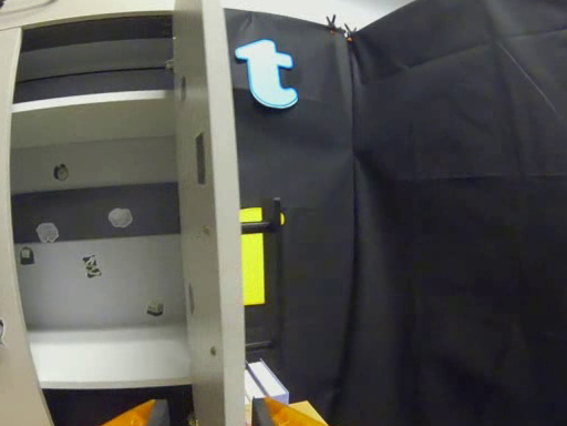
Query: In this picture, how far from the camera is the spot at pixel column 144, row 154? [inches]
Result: 29.3 inches
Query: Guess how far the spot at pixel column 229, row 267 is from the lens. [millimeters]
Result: 219 millimeters
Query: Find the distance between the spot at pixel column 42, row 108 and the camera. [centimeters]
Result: 43.0 centimeters
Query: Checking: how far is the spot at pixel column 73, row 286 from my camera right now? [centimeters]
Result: 67.3 centimeters
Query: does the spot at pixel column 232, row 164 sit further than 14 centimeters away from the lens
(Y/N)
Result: Y
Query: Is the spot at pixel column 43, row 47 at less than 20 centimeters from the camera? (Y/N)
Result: N
